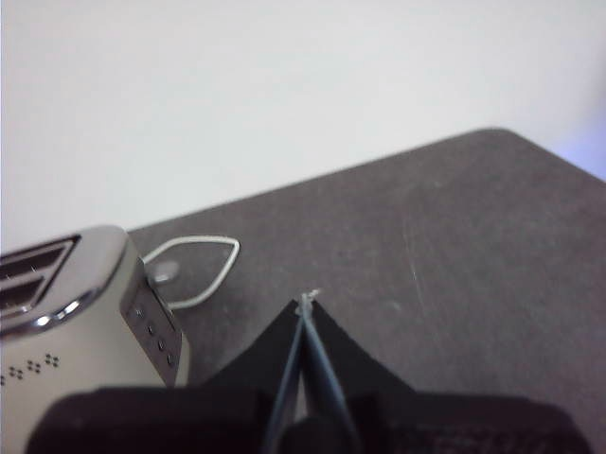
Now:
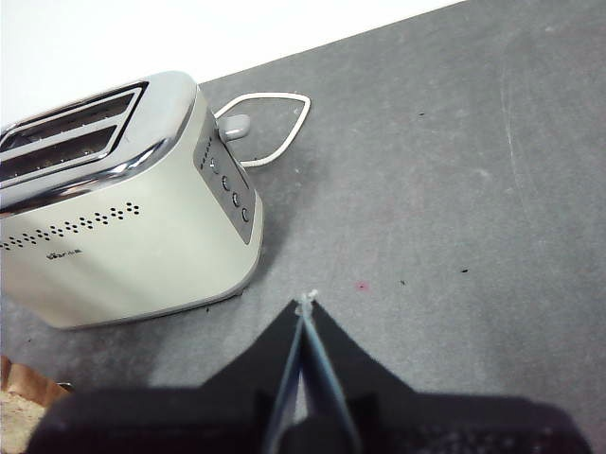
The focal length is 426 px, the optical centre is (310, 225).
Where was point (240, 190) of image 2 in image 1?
[167, 334]
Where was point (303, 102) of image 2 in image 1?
[232, 245]
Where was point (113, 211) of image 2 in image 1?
[29, 364]
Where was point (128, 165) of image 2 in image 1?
[52, 317]
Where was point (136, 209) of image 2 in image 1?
[56, 361]
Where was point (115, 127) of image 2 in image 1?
[42, 279]
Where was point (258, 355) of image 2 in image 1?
on the gripper
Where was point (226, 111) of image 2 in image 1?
[158, 255]
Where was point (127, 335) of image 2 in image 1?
out of view
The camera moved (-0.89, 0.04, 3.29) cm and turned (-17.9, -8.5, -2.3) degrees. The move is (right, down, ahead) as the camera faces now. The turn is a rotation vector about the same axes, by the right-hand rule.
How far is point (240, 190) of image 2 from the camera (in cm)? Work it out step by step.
In image 1: (167, 334)
Lens distortion: small
With the camera's turn undone = (167, 334) rotated by (17.9, 8.5, 2.3) degrees = (236, 193)
Parallax in x = 236 - 240 = -4 px, too small to triangulate
Depth ≈ 40.9 cm
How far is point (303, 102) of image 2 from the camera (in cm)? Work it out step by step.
In image 1: (232, 245)
Lens distortion: small
With the camera's turn undone = (232, 245) rotated by (17.9, 8.5, 2.3) degrees = (297, 108)
Parallax in x = 297 - 303 = -6 px, too small to triangulate
Depth ≈ 64.3 cm
